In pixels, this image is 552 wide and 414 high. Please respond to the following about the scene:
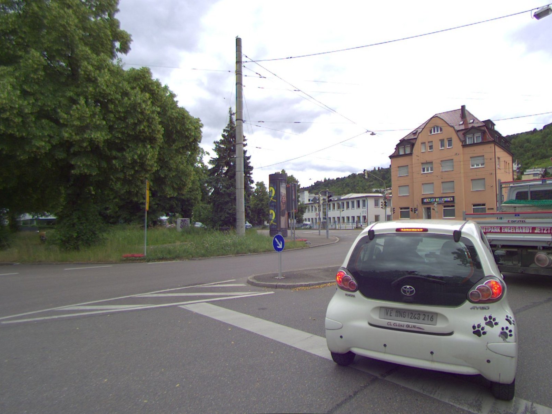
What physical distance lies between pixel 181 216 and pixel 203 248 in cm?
1770

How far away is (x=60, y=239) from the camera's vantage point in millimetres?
16747

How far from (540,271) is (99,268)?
11.9 m

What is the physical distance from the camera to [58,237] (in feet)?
54.8

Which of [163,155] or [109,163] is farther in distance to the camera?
[163,155]

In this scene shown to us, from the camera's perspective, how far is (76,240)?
658 inches

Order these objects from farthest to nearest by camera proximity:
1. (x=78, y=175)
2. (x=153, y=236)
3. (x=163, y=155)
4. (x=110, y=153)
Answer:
(x=153, y=236), (x=163, y=155), (x=78, y=175), (x=110, y=153)

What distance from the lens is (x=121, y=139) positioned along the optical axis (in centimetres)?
1597

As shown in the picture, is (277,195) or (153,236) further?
(153,236)

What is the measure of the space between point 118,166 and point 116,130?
5.04 feet

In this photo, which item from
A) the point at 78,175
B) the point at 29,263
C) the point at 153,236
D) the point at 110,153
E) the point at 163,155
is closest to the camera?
the point at 29,263

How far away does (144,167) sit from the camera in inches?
648

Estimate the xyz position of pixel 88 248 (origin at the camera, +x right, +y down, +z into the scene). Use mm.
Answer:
(-8439, 1815, 15743)

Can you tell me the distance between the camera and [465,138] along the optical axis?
160 ft

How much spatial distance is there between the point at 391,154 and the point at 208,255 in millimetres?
47844

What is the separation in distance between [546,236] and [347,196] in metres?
71.2

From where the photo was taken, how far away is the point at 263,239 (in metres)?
18.5

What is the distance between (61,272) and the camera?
10.6 m

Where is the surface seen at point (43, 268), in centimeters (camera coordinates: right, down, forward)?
(-770, 198, 1171)

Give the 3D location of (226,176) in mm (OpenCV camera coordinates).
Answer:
(-4608, -2781, 32063)

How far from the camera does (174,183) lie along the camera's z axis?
1963cm

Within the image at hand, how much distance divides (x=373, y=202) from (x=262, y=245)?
57826 mm

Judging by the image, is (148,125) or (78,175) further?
(78,175)
